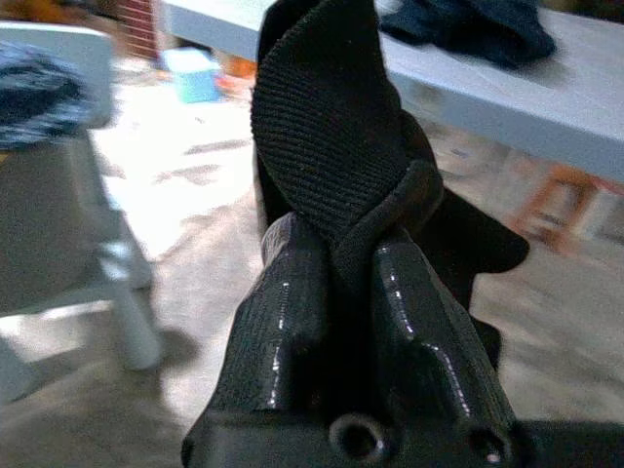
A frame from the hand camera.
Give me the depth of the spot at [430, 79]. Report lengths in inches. About 15.8 inches from the camera.
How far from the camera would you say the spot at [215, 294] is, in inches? Somewhere near 41.8 inches.
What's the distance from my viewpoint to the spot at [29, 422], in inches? Estimated at 32.2 inches.
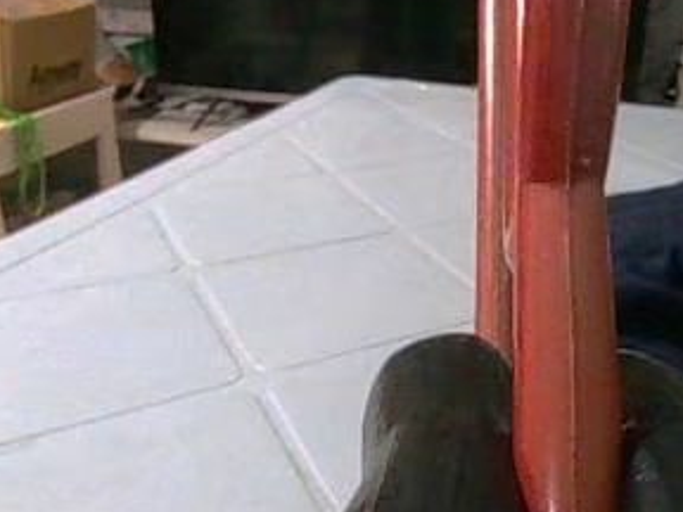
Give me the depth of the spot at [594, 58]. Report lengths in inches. About 3.2 inches from the camera.
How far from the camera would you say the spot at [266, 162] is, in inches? Somewhere near 24.7 inches.
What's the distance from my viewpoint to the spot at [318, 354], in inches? Estimated at 14.7 inches.
